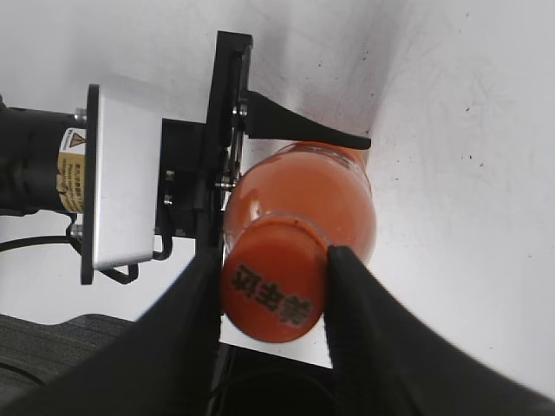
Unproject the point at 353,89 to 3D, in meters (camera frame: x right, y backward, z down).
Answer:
(0.057, -0.329, -0.079)

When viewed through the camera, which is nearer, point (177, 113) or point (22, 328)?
point (177, 113)

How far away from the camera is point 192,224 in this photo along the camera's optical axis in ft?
0.718

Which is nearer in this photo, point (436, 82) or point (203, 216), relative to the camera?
point (203, 216)

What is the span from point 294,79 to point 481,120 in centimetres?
14.3

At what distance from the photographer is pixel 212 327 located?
0.100 metres

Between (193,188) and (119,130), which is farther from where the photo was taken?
(193,188)

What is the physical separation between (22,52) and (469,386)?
43.0 centimetres

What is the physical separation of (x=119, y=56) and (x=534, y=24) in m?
0.319

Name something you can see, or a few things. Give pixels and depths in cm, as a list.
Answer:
- cap [275, 290]: 10.9 cm

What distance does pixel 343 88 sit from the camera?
330 mm

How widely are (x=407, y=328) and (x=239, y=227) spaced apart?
0.083 m

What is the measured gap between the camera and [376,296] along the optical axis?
0.296 feet

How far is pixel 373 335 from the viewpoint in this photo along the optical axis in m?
0.077

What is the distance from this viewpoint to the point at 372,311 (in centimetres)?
8.5

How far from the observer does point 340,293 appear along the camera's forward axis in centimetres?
9.9

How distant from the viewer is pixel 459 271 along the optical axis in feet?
1.095

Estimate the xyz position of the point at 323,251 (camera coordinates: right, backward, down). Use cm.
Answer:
(1.2, -11.6, 1.6)
